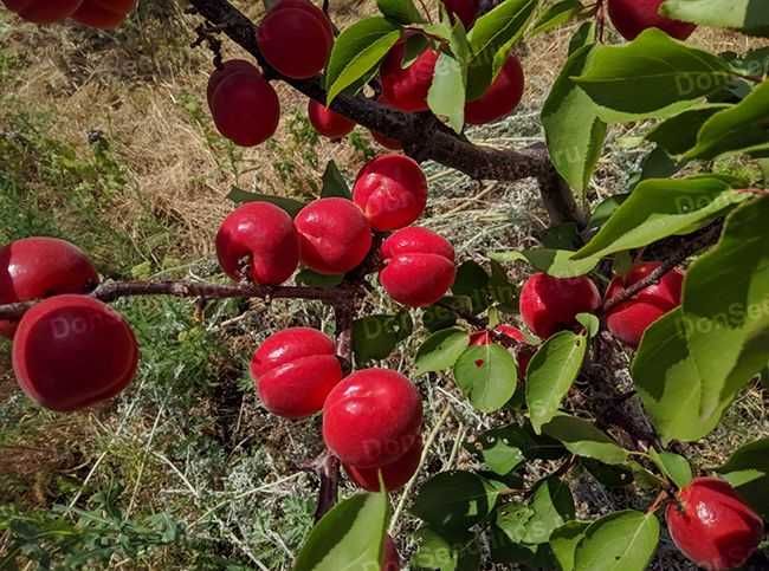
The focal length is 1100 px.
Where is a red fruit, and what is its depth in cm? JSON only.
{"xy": [73, 352], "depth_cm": 37.6}
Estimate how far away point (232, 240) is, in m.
0.446
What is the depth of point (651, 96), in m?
0.351
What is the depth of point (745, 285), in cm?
28.9
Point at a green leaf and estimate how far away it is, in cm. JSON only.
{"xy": [661, 213], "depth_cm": 33.0}
